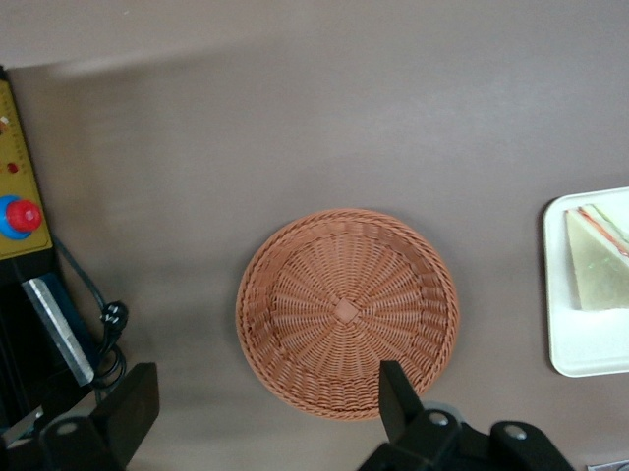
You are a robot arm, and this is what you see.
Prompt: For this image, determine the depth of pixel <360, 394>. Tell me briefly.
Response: Pixel <360, 394> is at a depth of 54.1 centimetres.

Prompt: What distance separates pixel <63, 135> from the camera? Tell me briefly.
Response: The range from the camera to pixel <63, 135> is 54.0 centimetres.

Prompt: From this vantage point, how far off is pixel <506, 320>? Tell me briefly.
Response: The camera sees pixel <506, 320> at a depth of 55.0 centimetres.

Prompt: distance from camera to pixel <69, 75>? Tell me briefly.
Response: The camera sees pixel <69, 75> at a depth of 52.7 centimetres.

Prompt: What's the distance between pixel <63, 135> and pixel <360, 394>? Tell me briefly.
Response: The Euclidean distance from pixel <63, 135> to pixel <360, 394> measures 56.2 centimetres.

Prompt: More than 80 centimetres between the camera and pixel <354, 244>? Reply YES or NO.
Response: NO

